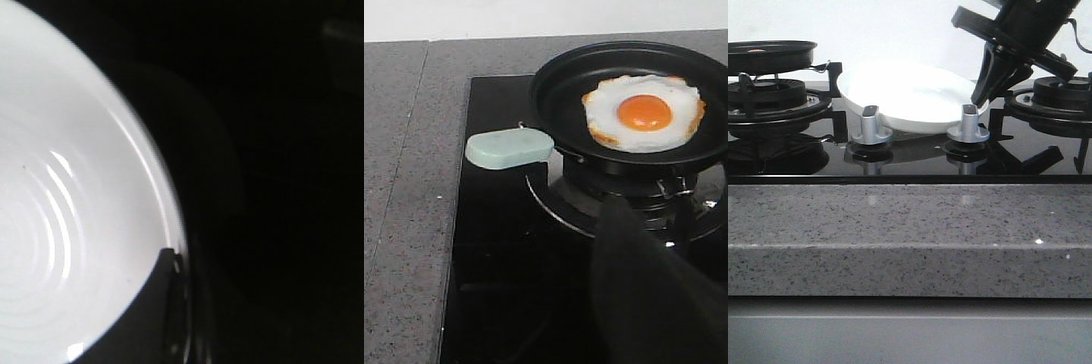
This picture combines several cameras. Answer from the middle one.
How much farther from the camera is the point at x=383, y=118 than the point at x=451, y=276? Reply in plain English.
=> The extra depth of the point at x=383, y=118 over the point at x=451, y=276 is 0.153 m.
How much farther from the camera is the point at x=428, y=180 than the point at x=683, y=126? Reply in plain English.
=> The extra depth of the point at x=428, y=180 over the point at x=683, y=126 is 0.064 m.
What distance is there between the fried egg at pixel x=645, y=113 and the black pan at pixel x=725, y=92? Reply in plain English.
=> The segment joining the fried egg at pixel x=645, y=113 and the black pan at pixel x=725, y=92 has a length of 0.068 m.
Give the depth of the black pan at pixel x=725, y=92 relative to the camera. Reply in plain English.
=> In camera coordinates, the black pan at pixel x=725, y=92 has a depth of 0.434 m.
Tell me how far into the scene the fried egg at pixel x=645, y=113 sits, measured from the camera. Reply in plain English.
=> The distance between the lens and the fried egg at pixel x=645, y=113 is 0.416 m.
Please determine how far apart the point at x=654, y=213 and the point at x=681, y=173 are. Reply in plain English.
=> The straight-line distance between the point at x=654, y=213 and the point at x=681, y=173 is 0.063 m.
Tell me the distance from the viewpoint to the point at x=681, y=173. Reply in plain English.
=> In camera coordinates, the point at x=681, y=173 has a depth of 0.372 m.
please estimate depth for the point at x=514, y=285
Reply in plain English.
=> The point at x=514, y=285 lies at roughly 0.393 m from the camera.
